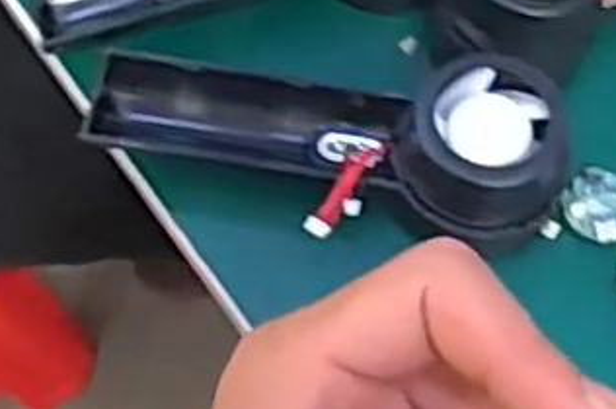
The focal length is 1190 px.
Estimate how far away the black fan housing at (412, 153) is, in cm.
41.9
